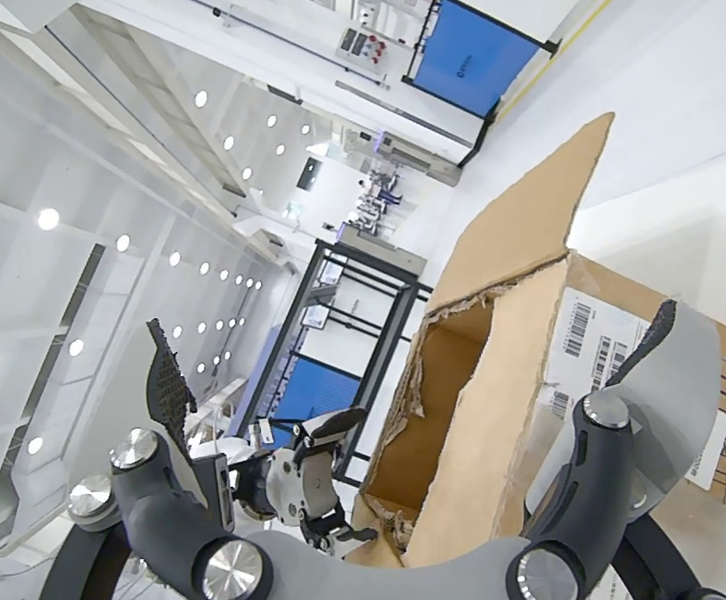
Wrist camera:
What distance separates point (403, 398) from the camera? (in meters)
0.513 m
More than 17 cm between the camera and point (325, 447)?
yes
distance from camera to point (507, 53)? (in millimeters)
3735 mm
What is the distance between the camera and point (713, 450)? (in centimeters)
25.5 cm
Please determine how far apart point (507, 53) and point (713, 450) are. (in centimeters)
434.3 cm
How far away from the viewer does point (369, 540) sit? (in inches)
16.5 in
